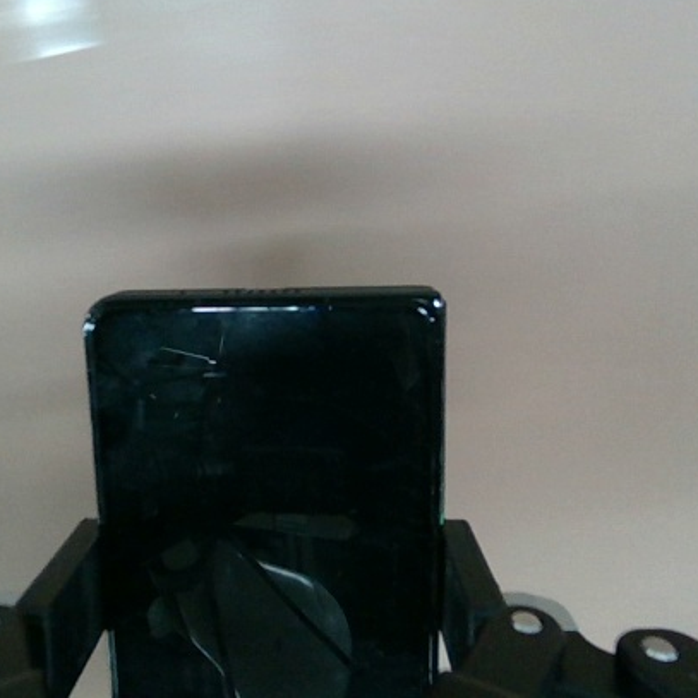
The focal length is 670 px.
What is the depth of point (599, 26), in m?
0.269
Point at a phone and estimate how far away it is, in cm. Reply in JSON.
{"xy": [270, 419], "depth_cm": 13.0}
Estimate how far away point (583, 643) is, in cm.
11.1
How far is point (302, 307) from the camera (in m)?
0.127
